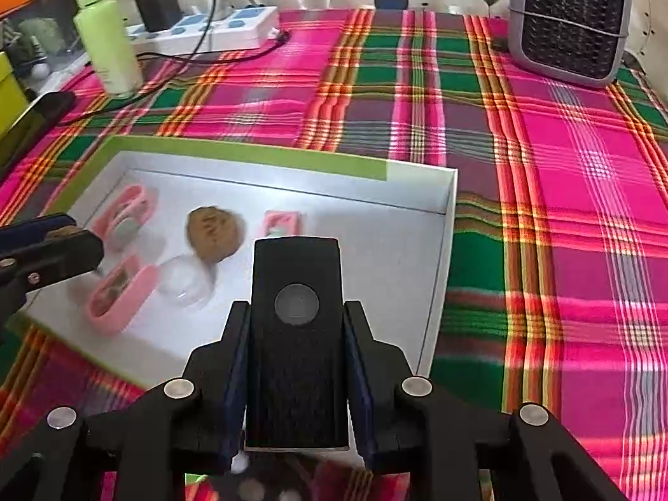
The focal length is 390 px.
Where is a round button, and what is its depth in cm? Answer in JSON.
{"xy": [296, 304], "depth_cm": 11.0}
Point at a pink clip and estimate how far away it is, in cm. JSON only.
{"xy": [119, 298], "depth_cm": 19.0}
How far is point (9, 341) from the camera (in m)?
0.203
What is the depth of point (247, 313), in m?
0.111
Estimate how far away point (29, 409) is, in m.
0.169
